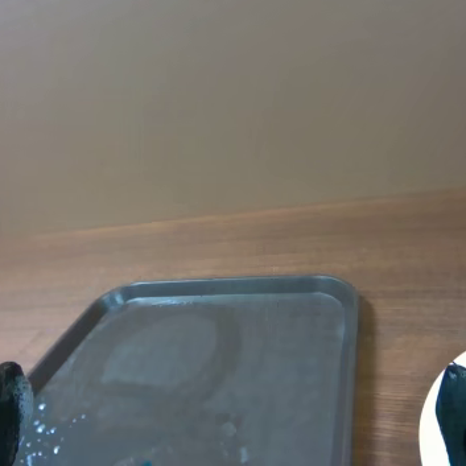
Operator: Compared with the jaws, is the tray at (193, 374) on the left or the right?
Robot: left
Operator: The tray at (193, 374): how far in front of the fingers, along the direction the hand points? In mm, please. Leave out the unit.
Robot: 211
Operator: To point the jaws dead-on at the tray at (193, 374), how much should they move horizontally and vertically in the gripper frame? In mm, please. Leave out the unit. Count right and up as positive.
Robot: (-35, -198)
